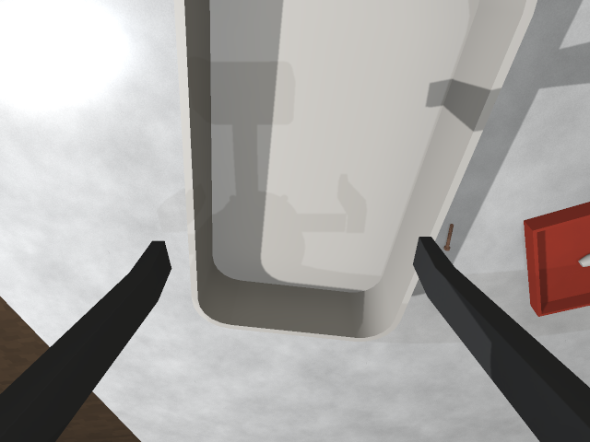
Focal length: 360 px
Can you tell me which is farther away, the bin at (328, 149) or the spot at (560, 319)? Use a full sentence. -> Of the two, the bin at (328, 149) and the spot at (560, 319), the farther is the spot at (560, 319).
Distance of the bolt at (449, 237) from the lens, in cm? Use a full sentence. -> The camera depth at the bolt at (449, 237) is 29.9 cm.
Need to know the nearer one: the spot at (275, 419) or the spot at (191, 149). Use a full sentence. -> Of the spot at (275, 419) and the spot at (191, 149), the camera is closer to the spot at (191, 149).
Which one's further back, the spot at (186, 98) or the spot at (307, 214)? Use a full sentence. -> Of the spot at (186, 98) and the spot at (307, 214), the more remote from the camera is the spot at (307, 214).
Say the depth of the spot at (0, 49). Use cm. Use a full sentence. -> The distance between the lens and the spot at (0, 49) is 23.0 cm.
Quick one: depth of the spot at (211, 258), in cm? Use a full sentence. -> The spot at (211, 258) is at a depth of 31.5 cm.
